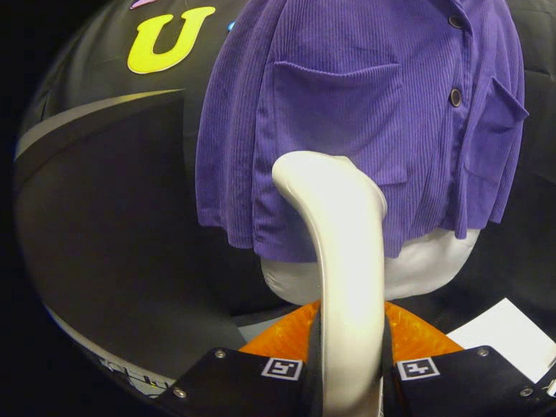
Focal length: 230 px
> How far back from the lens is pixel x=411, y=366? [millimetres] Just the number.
55
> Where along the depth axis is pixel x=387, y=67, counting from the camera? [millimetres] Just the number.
157
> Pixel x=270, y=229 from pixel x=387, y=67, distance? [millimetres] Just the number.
207
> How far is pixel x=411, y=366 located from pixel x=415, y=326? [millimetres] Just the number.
40
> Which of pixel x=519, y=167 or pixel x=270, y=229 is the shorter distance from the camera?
pixel x=270, y=229
